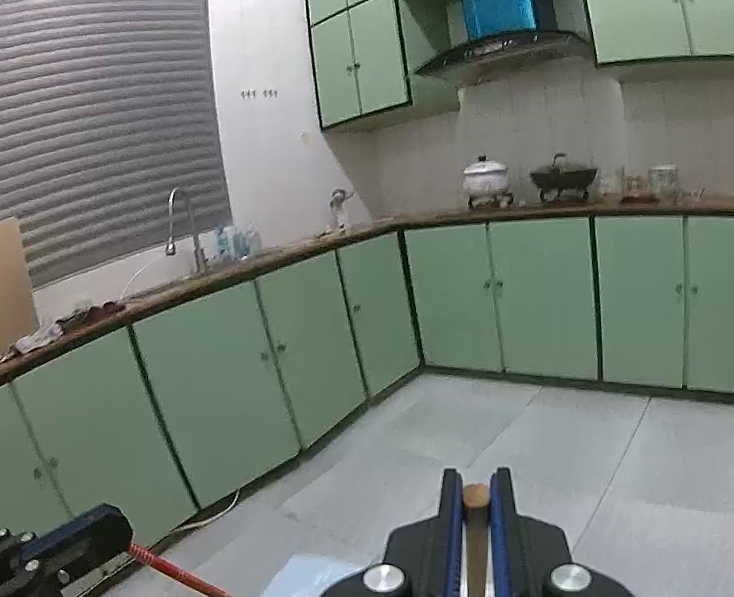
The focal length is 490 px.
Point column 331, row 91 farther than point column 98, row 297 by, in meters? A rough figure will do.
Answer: 0.7 metres
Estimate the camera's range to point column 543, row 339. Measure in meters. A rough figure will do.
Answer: 2.0 metres
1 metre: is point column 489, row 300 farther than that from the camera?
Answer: Yes
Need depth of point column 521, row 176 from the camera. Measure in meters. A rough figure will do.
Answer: 2.4 metres
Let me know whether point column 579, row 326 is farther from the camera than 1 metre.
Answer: Yes
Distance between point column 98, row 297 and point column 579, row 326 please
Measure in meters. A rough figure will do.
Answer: 2.0 metres
